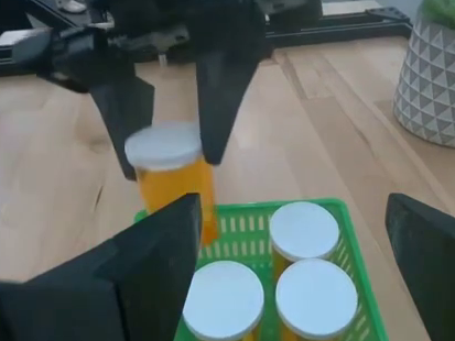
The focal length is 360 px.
Measuring distance in pixels from the image's bottom edge, which of the white cap at pixel 303,224 or the pill bottle at pixel 163,147 is closer? Return JSON.
=> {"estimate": "the white cap"}
If the gripper slid straight sideways into the pill bottle at pixel 163,147, which side of the pill bottle at pixel 163,147, as the camera sees it, would not take the hit, left or right? Return JSON.
=> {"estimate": "left"}
If every pixel's y were replaced by height minus y, which side would the white cap at pixel 303,224 land on, right or left? Return JSON.
=> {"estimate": "right"}
If the white cap at pixel 303,224 were shoved sideways into the pill bottle at pixel 163,147, which side of the white cap at pixel 303,224 would take the hit, right or left, as the camera sees it? Return JSON.
=> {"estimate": "left"}
